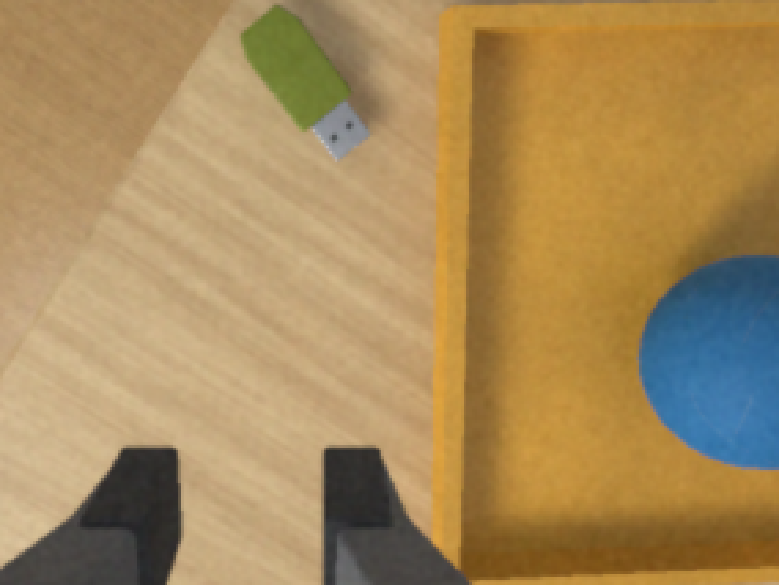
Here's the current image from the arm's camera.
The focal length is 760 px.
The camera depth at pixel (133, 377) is 0.23 m.
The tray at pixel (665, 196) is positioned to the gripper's right.
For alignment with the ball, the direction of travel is right.
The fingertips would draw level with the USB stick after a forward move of 0.11 m.
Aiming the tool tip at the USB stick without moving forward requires 0.01 m right and 0.06 m up.
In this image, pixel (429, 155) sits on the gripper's right.
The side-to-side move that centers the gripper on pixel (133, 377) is 0.05 m left.
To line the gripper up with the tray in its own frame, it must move 0.03 m up.
